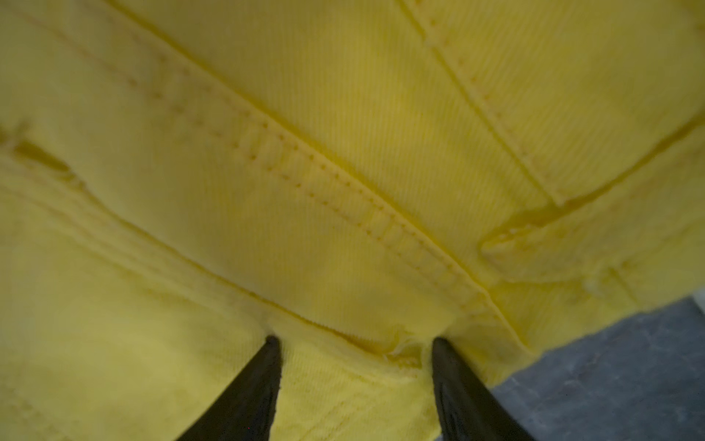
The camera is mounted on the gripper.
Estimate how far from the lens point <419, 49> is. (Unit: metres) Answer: 0.060 m.
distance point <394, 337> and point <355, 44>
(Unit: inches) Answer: 3.4 in.
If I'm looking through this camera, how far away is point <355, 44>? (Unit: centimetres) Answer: 6.1 cm.
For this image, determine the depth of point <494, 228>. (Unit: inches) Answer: 3.0 in.
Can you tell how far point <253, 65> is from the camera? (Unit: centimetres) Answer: 6.3 cm.
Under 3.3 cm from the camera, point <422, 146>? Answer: No.
